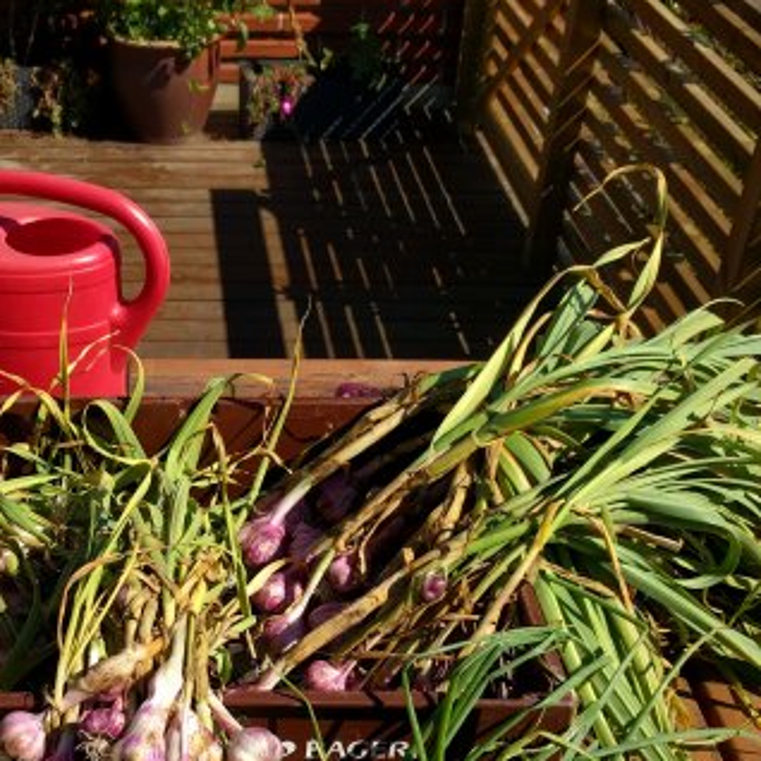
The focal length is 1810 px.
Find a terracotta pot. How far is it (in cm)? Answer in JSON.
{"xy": [163, 89], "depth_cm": 399.8}
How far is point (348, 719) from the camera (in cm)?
160.7
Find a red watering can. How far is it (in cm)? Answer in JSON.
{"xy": [8, 281], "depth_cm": 208.0}
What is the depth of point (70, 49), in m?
4.26
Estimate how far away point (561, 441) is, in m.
1.80
